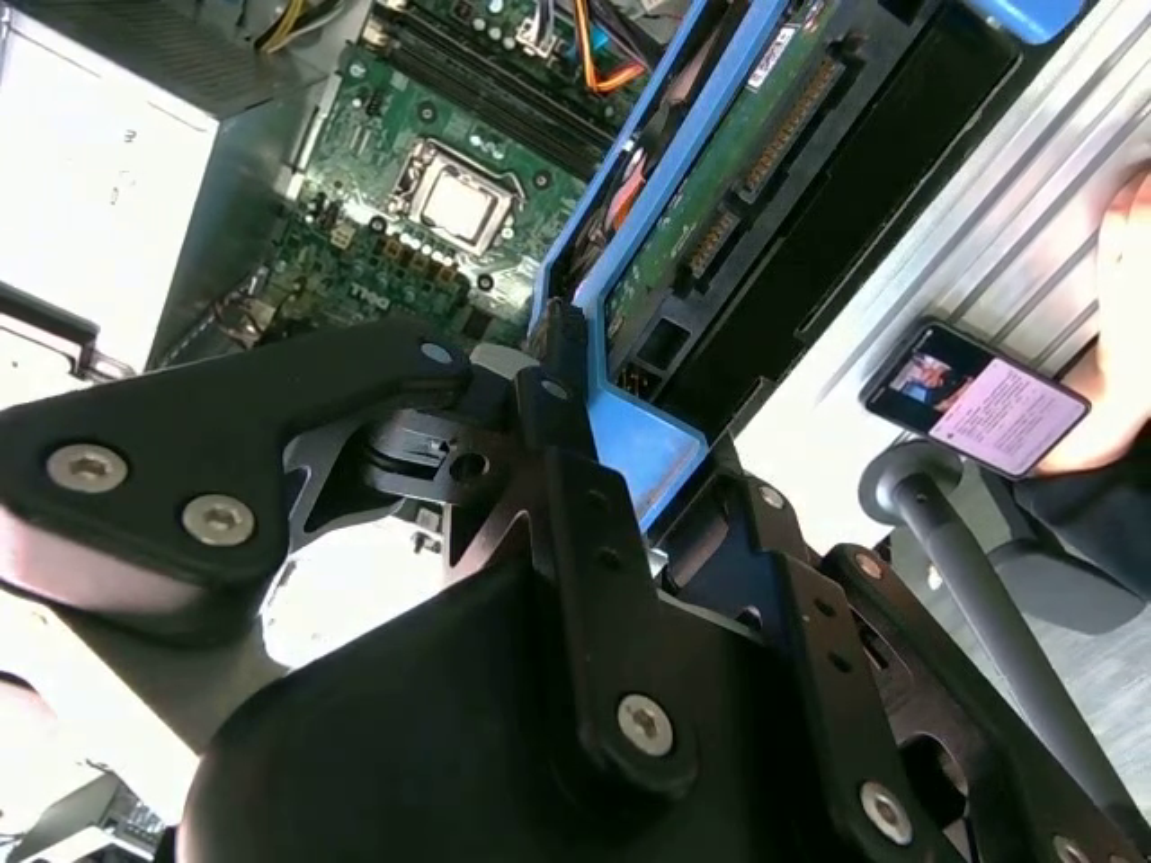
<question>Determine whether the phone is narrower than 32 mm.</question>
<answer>no</answer>
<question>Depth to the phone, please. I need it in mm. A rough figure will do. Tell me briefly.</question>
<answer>About 510 mm.</answer>
